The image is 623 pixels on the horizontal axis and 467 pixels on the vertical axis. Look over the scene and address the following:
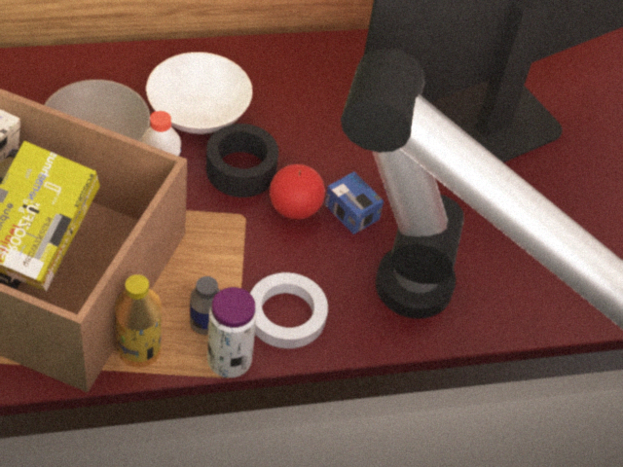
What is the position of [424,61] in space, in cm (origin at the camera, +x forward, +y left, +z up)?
(171.8, -16.6, 25.1)

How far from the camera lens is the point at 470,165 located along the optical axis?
56.52 inches

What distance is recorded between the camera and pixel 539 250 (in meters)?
1.46

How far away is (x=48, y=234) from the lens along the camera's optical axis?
1540 millimetres

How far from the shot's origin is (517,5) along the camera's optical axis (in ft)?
5.65

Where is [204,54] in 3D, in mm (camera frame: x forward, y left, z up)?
(1921, 174, 292)

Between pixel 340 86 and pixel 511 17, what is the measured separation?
35.1 cm

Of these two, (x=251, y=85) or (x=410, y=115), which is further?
(x=251, y=85)

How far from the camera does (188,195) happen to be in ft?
5.92

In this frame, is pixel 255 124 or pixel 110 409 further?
pixel 110 409

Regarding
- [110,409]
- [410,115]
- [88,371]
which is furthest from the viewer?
[110,409]

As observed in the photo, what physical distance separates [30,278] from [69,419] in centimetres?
98.9

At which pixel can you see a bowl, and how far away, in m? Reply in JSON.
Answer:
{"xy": [200, 91], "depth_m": 1.934}

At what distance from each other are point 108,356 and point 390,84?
54.8 cm

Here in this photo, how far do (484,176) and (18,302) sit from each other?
0.60m

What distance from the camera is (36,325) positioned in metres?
1.50

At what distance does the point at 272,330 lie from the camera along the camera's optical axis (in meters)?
1.64

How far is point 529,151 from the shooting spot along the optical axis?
6.319 ft
